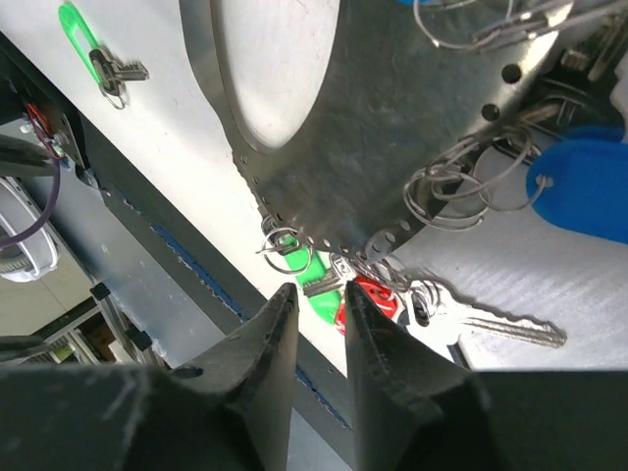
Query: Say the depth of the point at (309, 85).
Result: 14 centimetres
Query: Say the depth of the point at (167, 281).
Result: 42 centimetres
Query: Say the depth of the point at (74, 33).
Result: 24 centimetres
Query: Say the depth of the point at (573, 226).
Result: 9 centimetres
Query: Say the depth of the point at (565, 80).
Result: 8 centimetres
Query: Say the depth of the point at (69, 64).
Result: 28 centimetres
